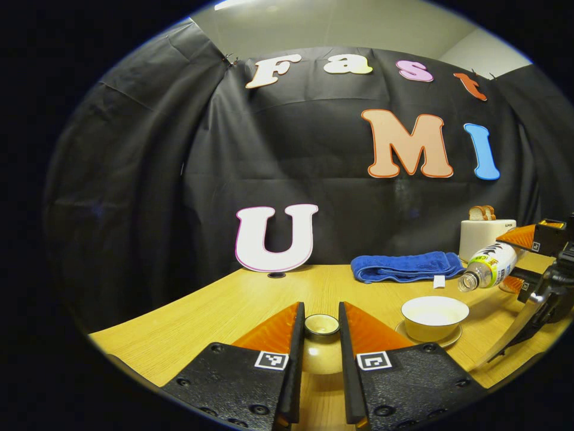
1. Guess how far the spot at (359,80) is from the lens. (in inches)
Roughly 23.8 in from the viewpoint.
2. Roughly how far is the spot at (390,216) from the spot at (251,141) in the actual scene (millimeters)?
About 620 mm apart.
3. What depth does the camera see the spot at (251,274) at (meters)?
It's roughly 0.543 m from the lens.
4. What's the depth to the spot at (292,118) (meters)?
0.687 m from the camera.
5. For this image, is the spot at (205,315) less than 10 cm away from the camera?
no
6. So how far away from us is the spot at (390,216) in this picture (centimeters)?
Maybe 58.7 cm.
